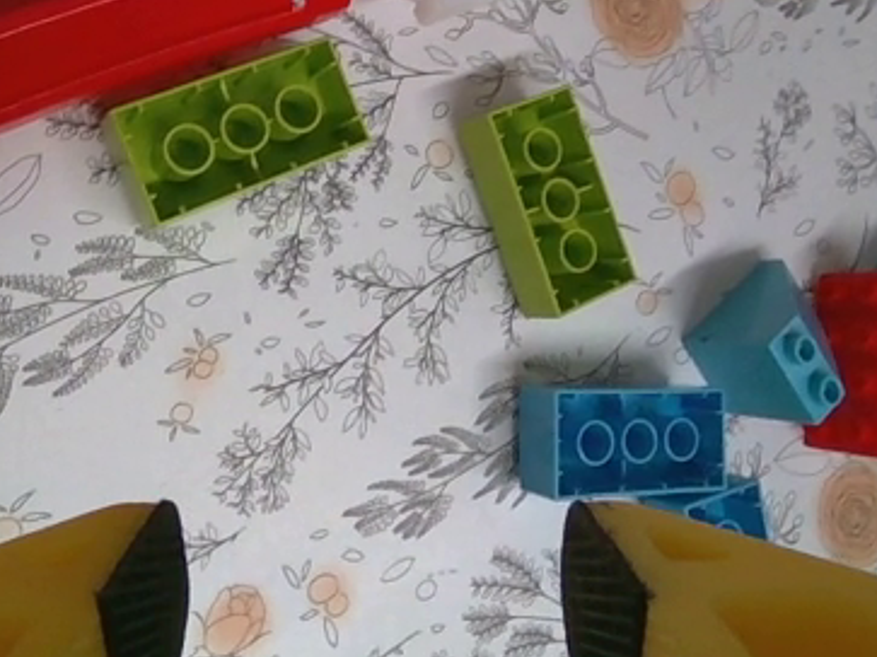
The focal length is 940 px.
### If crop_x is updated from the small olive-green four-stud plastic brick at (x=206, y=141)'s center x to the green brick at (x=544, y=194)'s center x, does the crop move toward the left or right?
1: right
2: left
1

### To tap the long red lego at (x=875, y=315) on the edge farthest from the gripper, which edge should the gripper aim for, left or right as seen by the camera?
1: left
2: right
2

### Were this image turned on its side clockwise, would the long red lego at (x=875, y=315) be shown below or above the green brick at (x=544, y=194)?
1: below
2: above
1

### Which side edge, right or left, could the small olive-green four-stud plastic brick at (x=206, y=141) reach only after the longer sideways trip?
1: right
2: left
1

